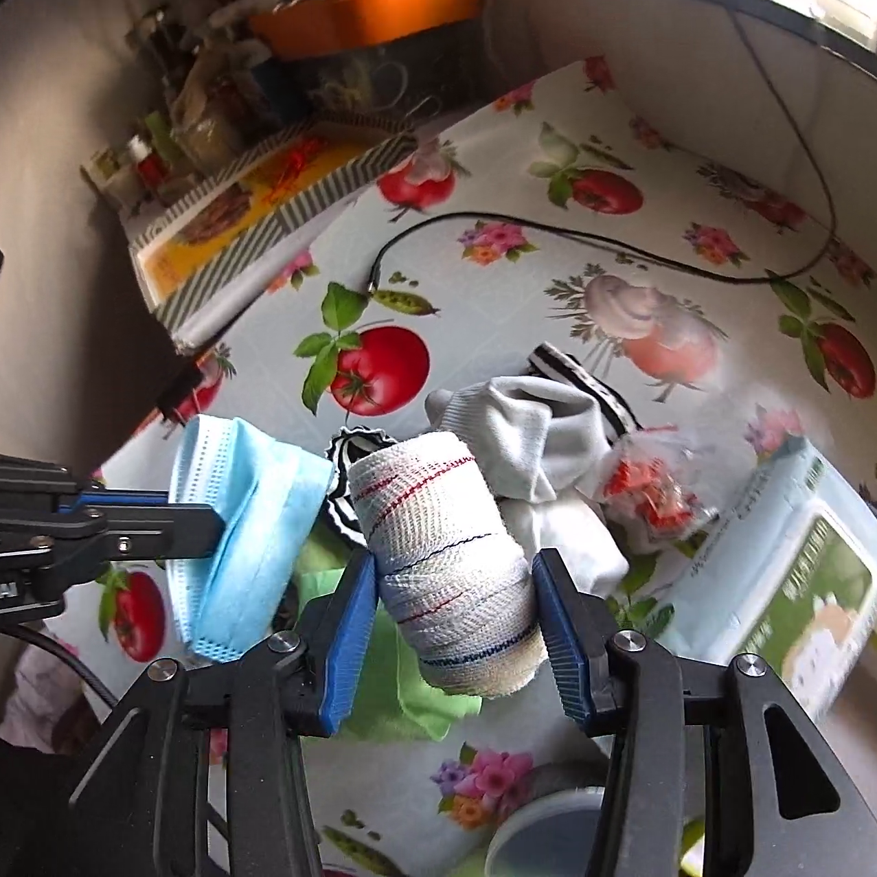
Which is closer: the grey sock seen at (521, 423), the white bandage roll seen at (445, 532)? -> Between the grey sock seen at (521, 423) and the white bandage roll seen at (445, 532), the one closer to the camera is the white bandage roll.
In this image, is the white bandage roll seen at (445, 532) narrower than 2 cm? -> no
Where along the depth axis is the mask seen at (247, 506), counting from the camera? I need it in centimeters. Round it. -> Along the camera's viewing axis, the mask seen at (247, 506) is 13 cm out.
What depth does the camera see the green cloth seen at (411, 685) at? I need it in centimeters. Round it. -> Along the camera's viewing axis, the green cloth seen at (411, 685) is 14 cm out.
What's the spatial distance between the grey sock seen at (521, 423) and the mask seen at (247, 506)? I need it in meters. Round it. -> From the grey sock seen at (521, 423) to the mask seen at (247, 506) it is 0.11 m.
